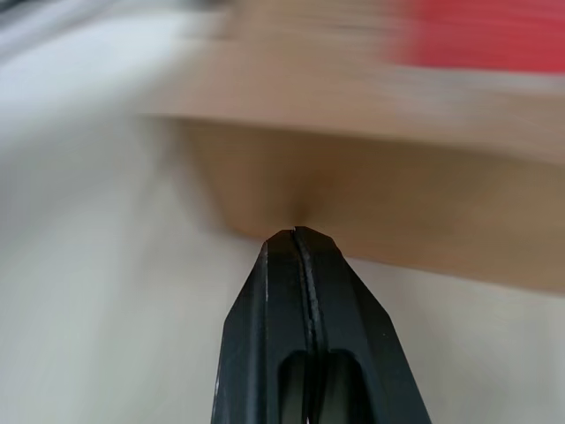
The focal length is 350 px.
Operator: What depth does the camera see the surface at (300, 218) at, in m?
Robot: 0.091m
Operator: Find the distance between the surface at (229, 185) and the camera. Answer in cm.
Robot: 8.8cm
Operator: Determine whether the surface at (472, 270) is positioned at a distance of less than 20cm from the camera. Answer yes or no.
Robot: Yes
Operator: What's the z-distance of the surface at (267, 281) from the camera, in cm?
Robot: 6.6cm
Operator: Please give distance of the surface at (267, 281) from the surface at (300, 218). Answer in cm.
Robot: 2.8cm
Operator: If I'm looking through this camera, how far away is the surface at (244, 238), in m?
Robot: 0.108m
